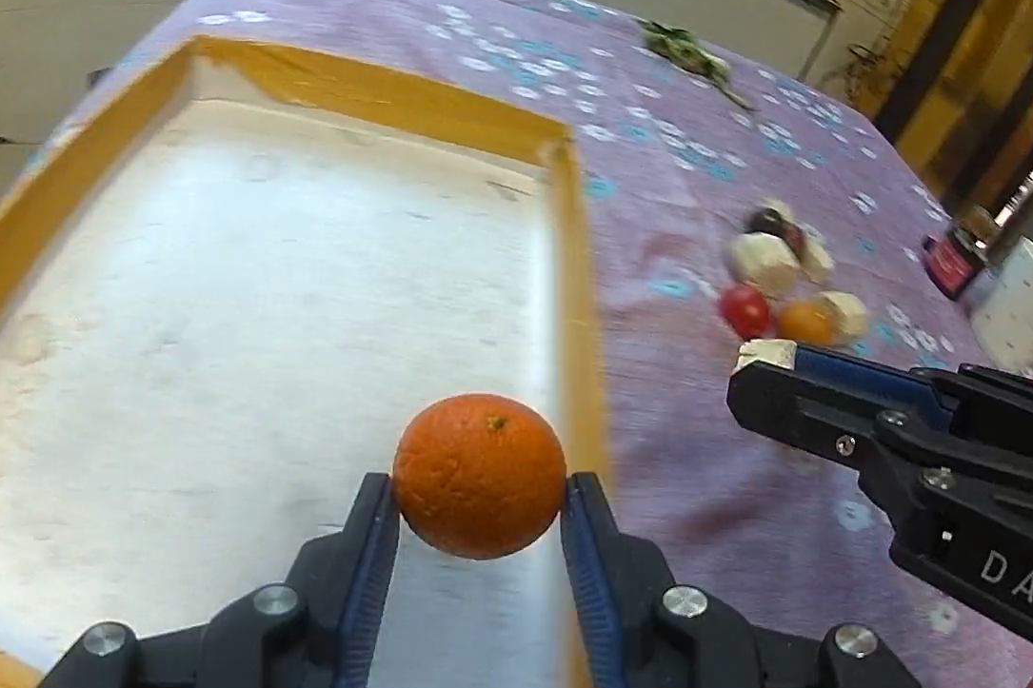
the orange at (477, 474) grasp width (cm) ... 3
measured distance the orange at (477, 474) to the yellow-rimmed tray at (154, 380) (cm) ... 15
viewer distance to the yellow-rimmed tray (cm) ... 19
